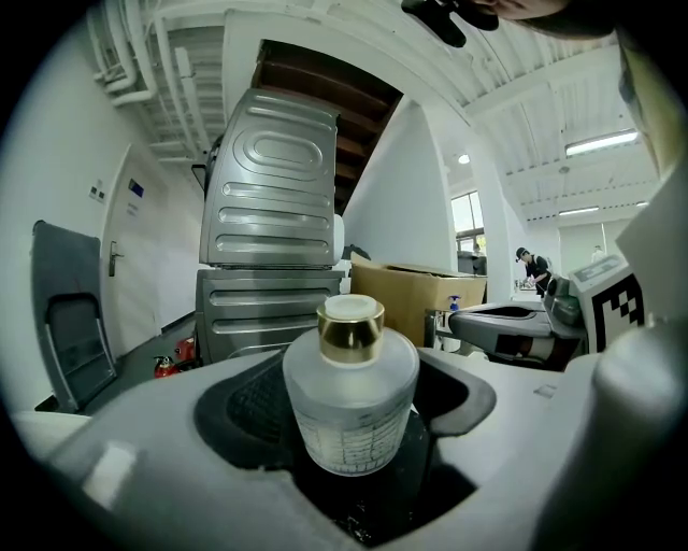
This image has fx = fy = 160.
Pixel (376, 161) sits 1.6 m from the camera.
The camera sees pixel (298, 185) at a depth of 0.6 m.
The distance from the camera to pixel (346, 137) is 1.4 m.
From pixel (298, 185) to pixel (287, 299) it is 0.4 m.
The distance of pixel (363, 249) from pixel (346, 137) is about 1.2 m.
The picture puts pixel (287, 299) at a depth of 0.5 m.
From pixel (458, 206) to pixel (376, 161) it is 6.5 m.
